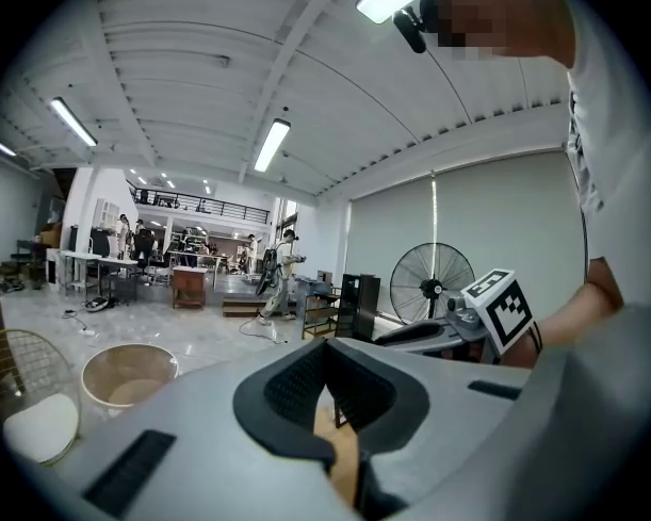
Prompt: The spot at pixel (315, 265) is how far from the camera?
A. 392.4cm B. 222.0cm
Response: A. 392.4cm

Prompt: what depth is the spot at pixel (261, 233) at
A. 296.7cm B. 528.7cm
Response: B. 528.7cm

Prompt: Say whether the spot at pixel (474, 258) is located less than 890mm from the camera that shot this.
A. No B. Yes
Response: A. No

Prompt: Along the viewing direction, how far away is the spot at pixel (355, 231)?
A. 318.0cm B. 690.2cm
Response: A. 318.0cm

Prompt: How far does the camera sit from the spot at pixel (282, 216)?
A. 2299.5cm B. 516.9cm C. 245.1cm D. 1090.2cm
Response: B. 516.9cm

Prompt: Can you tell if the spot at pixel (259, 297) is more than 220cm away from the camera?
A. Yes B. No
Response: A. Yes

